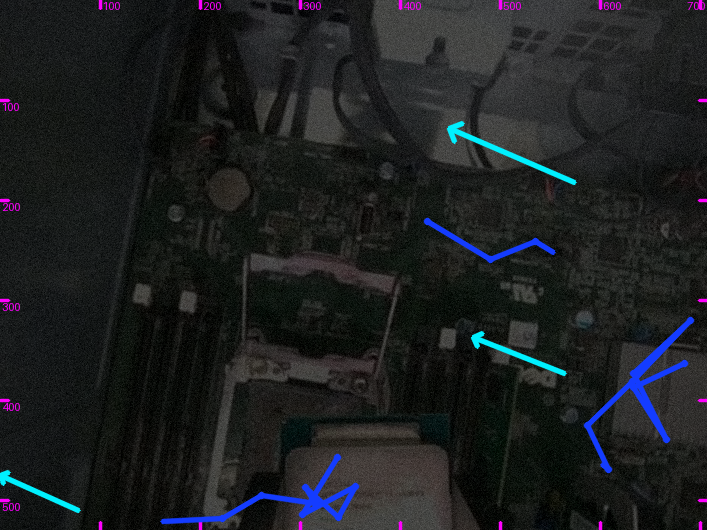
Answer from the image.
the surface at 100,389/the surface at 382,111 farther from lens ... the surface at 100,389
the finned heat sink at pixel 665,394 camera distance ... 10.6 inches
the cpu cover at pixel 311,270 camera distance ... 11.1 inches
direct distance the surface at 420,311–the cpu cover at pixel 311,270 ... 2.1 inches
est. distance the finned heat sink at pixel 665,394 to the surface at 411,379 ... 4.4 inches
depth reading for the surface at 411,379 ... 10.7 inches
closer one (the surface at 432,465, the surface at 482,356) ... the surface at 432,465
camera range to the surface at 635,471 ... 10.9 inches
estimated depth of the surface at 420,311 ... 11.0 inches
